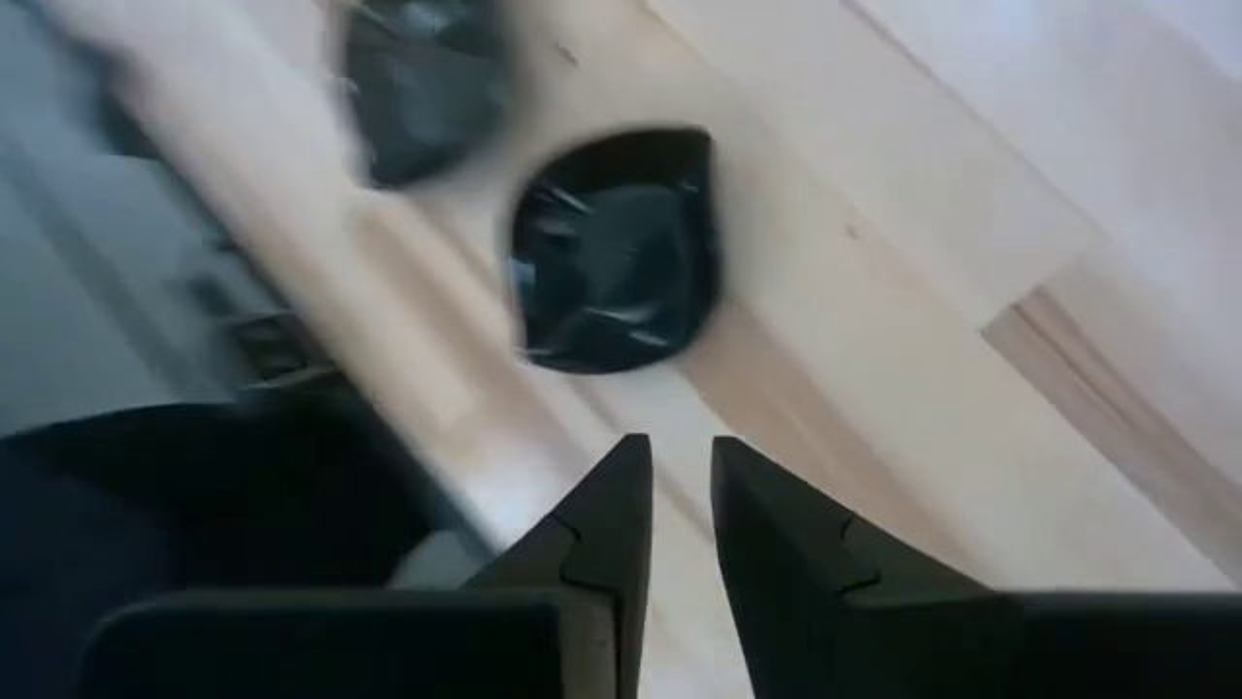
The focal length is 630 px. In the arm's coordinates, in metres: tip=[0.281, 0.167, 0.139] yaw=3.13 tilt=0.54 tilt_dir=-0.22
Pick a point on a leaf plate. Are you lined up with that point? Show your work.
Leaf plate: pixel (612, 247)
Spot straight below the gripper: (848, 317)
Gap right in the picture ≈ -0.085 m
Gap up in the picture ≈ 0.024 m
Picture right, in the arm's axes = (cos(yaw), sin(yaw)) = (cos(3.13), sin(3.13)) = (-1.000, 0.012)
Picture up, in the arm's axes = (-sin(yaw), cos(yaw)) = (-0.012, -1.000)
Move = gap right × picture right + gap up × picture up = -0.085 × (-1.000, 0.012) + 0.024 × (-0.012, -1.000) = (0.085, -0.025) m
Target = tip + move = (0.281, 0.167) + (0.085, -0.025) = (0.366, 0.142) m
Length of the move = √(0.085² + (-0.025)²) = 0.089 m
Lined up (within 0.02 m)? 0.089 ≥ 0.02, so no
